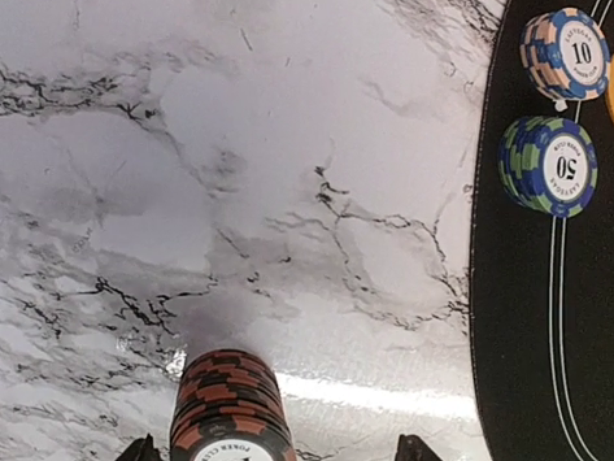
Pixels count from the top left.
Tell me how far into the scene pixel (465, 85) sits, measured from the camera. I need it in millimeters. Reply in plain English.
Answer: Looking through the camera, pixel (465, 85) is about 167 millimeters away.
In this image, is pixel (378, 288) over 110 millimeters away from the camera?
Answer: Yes.
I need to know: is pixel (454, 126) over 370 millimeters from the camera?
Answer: No.
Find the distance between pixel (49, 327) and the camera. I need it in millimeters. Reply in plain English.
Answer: Measured from the camera, pixel (49, 327) is 149 millimeters away.
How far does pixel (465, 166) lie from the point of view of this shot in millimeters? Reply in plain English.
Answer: From the viewpoint of this photo, pixel (465, 166) is 171 millimeters away.
